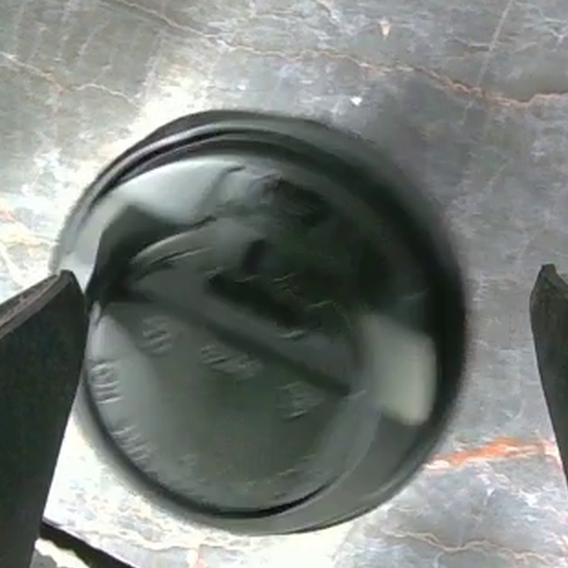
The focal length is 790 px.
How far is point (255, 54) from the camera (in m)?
0.26
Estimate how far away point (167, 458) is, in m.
0.16
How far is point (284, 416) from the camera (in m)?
0.16
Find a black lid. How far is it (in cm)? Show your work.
Pixel: (257, 253)
Endpoints: (229, 112), (306, 528)
Size in the image = sqrt((306 - 229)^2 + (528 - 112)^2) = 423 px
Real size: about 8.7 cm
Distance = focal length * real size / size in the image = 790 * 8.7 / 423 = 16.2 cm
